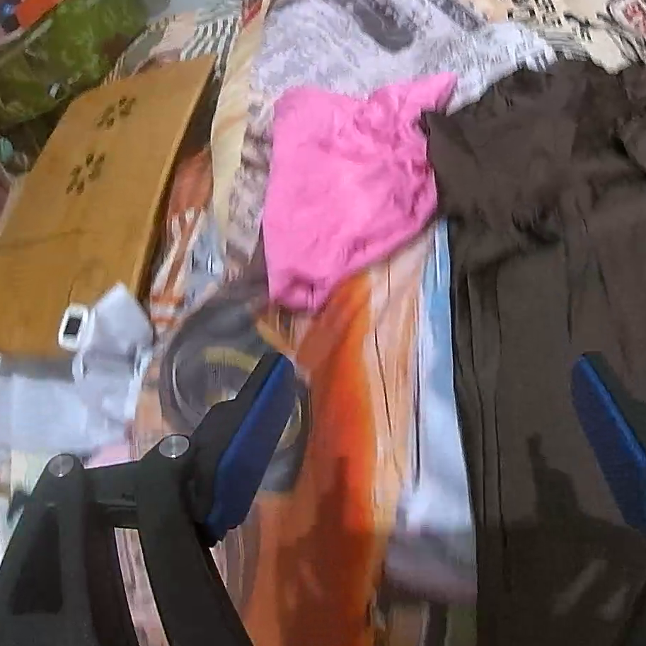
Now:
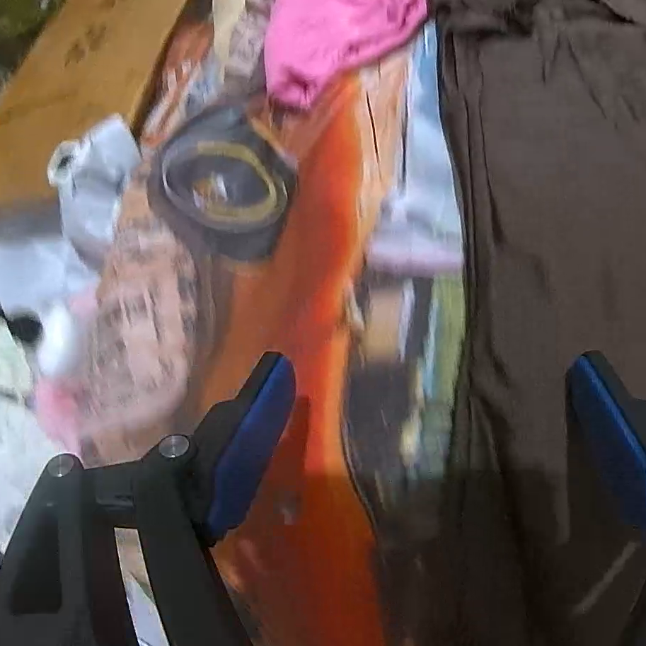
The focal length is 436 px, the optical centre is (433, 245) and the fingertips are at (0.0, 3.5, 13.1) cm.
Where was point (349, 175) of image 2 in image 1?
[362, 442]
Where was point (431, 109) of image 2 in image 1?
[444, 388]
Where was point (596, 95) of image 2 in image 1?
[625, 348]
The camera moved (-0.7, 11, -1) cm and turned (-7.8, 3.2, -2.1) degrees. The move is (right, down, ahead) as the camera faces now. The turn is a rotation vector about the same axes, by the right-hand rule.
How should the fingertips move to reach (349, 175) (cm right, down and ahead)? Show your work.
Same point in image 1: (362, 442)
Lens distortion: too large to triangulate
Depth by eye: about 22.3 cm
Right of the camera: about -4.4 cm
Down from the camera: about -3.7 cm
Offset = (right, down, depth) - fingertips = (-4.4, -3.7, 22.3) - (0.0, 3.5, 13.1) = (-4.4, -7.2, 9.2) cm
Is that point where the fingertips would close? no
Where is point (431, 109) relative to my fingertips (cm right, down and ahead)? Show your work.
Same point in image 1: (444, 388)
Lens distortion: small
Without the rotation = (444, 388) rotated by (7.8, -3.2, 2.1) degrees = (416, 325)
Shift in y = 325 - 109 = 216 px
Pixels from centre = 325 - 245 = 80 px
Depth = (focal length * move down - pixels from centre * move ahead) / shift = (436 * 11 - 80 * (-1)) / 216 = (4796 - (-80)) / 216 = 4876 / 216 = 22.6 cm
Right of the camera: about -0.1 cm
Down from the camera: about -7.3 cm
Offset = (right, down, depth) - fingertips = (-0.1, -7.3, 22.6) - (0.0, 3.5, 13.1) = (-0.1, -10.8, 9.5) cm
Is that point where the fingertips would close? no
